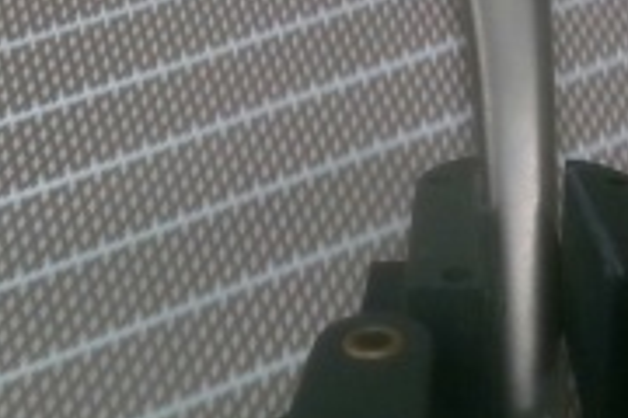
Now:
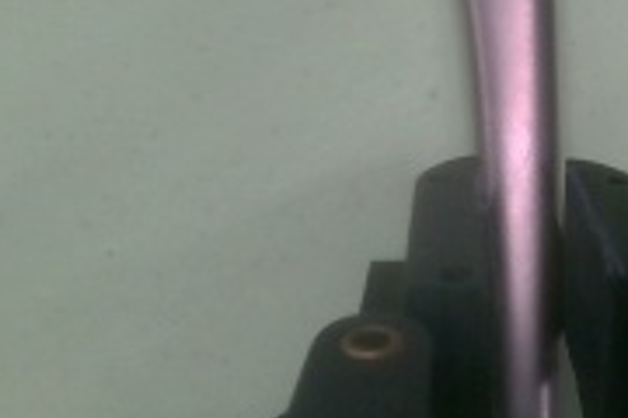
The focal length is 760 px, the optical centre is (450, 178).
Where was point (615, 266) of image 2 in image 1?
on the gripper
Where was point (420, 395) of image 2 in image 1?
on the gripper
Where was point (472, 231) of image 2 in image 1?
on the gripper
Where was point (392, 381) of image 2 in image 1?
on the gripper
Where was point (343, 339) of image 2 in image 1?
on the gripper
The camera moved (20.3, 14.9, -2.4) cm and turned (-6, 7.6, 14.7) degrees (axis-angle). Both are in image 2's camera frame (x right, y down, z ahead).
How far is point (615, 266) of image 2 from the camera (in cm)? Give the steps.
Match in image 1: it moves with the camera, so can't triangulate
Depth by eye ≈ 7.6 cm
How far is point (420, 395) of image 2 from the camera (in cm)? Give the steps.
Match in image 1: it moves with the camera, so can't triangulate
Depth by eye ≈ 6.2 cm
